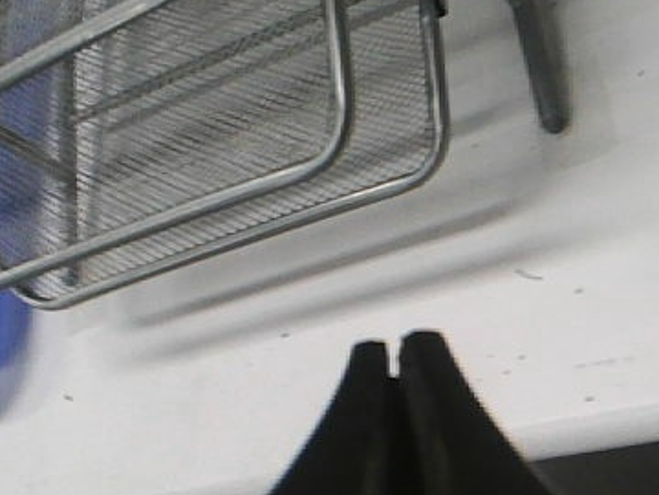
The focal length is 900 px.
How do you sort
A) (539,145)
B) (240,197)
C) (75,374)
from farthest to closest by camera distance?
(75,374) → (539,145) → (240,197)

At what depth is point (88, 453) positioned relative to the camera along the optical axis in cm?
44.6

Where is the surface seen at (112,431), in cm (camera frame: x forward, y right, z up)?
(44.0, -10.0, -8.5)

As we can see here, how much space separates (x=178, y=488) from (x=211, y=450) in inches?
0.92

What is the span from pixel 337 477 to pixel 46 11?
233 millimetres

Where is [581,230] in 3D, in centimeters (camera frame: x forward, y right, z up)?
(31.9, 9.0, 0.6)

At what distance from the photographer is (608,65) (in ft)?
1.081

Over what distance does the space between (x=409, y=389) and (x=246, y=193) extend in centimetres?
19.5

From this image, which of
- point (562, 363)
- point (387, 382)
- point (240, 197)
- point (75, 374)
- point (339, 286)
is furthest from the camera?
point (75, 374)

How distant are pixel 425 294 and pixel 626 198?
0.086 meters

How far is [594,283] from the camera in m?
0.311

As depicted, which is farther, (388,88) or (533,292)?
(388,88)

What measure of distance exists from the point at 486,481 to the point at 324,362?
0.294 meters

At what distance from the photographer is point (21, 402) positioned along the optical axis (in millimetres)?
491

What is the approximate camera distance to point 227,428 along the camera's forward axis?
39.5 centimetres

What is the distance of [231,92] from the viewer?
1.447 feet

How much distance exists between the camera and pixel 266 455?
1.240 ft

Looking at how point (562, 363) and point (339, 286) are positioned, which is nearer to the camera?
point (562, 363)

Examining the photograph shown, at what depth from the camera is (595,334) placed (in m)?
0.306

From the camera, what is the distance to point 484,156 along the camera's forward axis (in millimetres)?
352

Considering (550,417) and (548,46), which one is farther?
(548,46)

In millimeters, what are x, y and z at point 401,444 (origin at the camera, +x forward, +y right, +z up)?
(89, 7, -19)

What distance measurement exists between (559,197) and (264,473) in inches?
6.37
